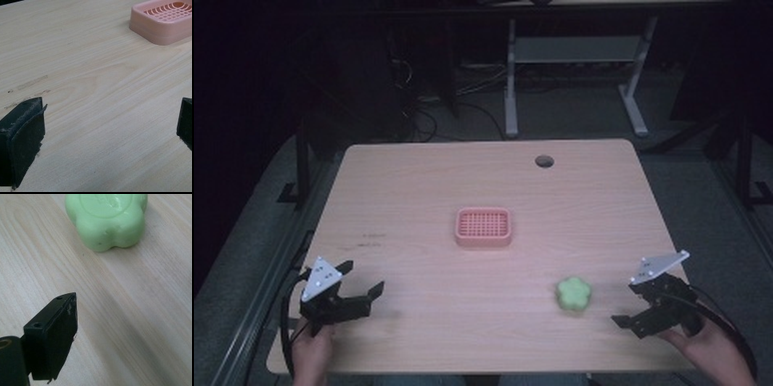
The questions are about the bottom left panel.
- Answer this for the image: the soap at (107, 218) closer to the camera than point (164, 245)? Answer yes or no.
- Yes.
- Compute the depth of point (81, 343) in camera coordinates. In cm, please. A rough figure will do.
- Roughly 14 centimetres.
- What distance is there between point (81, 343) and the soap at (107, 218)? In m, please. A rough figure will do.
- Roughly 0.10 metres.
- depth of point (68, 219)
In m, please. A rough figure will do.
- Roughly 0.17 metres.
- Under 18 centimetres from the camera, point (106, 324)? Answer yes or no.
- Yes.
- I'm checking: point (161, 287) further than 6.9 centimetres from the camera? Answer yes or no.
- Yes.
